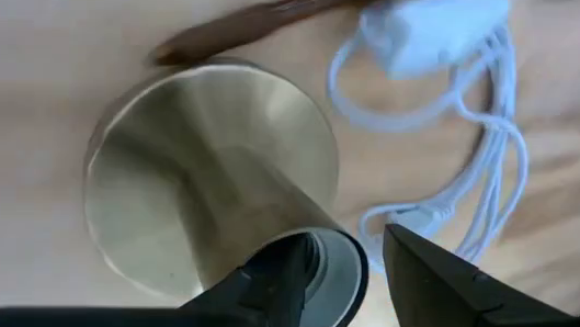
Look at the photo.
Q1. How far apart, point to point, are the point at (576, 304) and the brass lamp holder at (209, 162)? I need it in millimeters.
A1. 324 mm

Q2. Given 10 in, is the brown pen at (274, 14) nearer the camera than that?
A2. Yes

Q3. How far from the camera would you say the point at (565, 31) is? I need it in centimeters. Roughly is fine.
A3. 16 cm

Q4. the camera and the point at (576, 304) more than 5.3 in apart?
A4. Yes

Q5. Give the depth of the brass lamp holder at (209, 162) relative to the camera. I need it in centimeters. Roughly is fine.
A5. 11 cm

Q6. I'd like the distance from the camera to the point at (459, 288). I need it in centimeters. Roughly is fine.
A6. 6 cm

